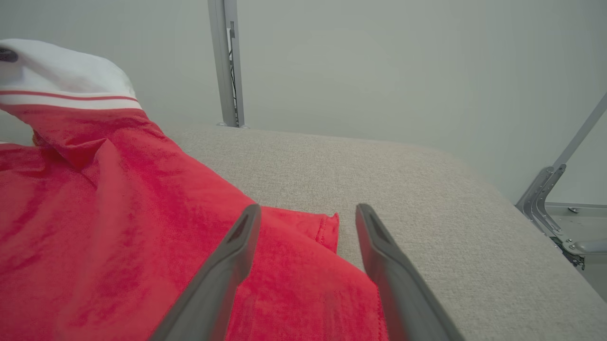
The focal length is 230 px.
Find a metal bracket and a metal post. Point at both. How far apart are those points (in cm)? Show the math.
Metal bracket: pixel (540, 199), depth ≈ 76.6 cm
Metal post: pixel (225, 62), depth ≈ 62.8 cm
Gap across the image ≈ 108.5 cm
Depth gap = 76.6 − 62.8 = 13.8 cm
Distance = √(gap across the image² + depth gap²) = √(108.5² + 13.8²) = 109.4 cm
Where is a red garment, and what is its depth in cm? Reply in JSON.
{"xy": [119, 213], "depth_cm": 18.2}
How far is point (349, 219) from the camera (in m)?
0.223
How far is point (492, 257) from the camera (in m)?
0.210
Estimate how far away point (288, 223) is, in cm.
20.3
